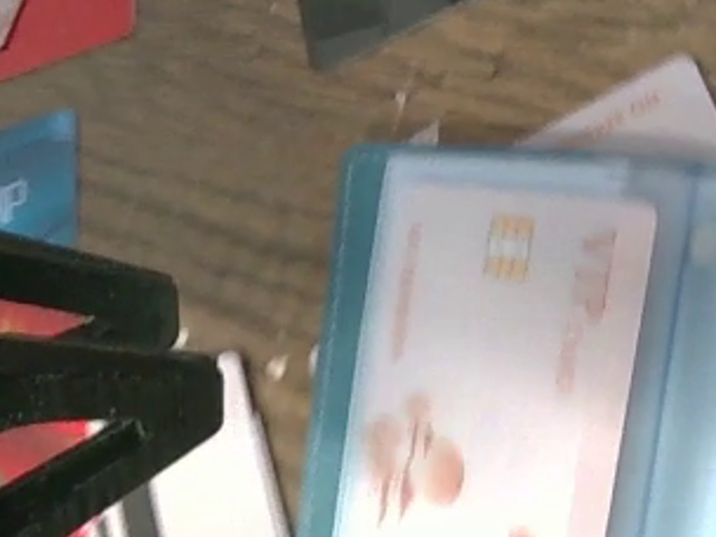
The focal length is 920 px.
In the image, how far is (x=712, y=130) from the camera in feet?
0.56

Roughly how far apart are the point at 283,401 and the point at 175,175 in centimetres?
7.0

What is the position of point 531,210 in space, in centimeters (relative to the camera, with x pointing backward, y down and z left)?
(-17.4, -1.1, -3.3)

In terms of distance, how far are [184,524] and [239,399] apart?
0.116 ft

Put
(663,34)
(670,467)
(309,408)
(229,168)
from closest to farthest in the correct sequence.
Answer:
1. (670,467)
2. (663,34)
3. (309,408)
4. (229,168)

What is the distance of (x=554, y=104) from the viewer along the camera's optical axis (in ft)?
0.62

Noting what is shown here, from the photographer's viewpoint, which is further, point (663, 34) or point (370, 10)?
point (370, 10)

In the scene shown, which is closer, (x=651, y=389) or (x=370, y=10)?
(x=651, y=389)

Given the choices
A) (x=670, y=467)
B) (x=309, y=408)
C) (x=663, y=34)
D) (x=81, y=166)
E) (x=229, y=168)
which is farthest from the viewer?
(x=81, y=166)

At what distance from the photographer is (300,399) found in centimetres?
21.7

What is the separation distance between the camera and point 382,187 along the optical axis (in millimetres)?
194

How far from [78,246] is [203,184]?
4.8 cm

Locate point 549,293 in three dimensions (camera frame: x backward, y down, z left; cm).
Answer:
(-17.0, 0.5, -3.6)

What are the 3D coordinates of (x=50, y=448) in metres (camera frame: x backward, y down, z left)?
(-0.263, 0.052, 0.088)

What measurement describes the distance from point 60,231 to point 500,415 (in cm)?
15.4

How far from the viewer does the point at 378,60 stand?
8.52 inches

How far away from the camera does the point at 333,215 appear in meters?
0.22

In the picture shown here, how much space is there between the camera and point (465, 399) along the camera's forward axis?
0.583ft

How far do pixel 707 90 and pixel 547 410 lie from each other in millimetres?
68

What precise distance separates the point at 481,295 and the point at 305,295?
55mm

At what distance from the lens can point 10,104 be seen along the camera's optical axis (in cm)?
29.1

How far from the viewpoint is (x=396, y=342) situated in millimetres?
187
